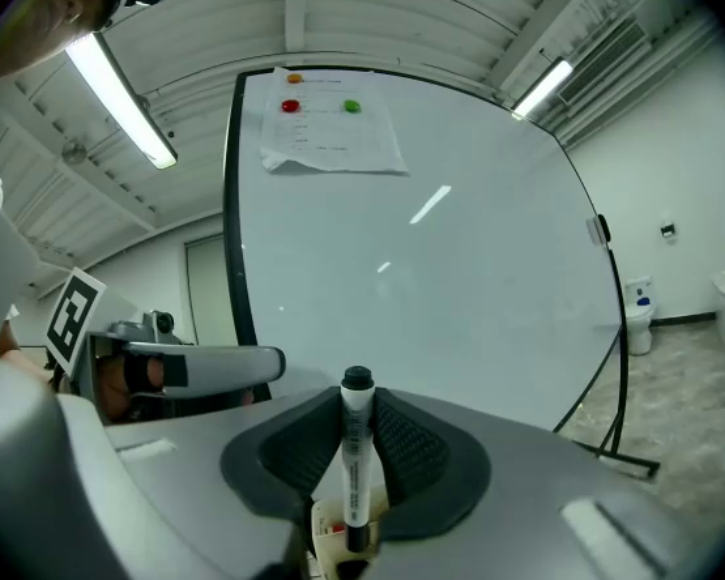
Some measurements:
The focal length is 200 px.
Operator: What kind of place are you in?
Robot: I'm in an indoor room with white walls, strip lights on the ceiling and a large whiteboard.
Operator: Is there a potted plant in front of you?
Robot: No, I don't see a potted plant.
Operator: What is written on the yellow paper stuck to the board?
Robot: The paper is white, not yellow.
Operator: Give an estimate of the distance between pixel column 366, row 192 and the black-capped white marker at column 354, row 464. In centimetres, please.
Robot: 28.3
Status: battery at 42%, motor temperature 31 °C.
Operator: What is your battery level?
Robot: 42%
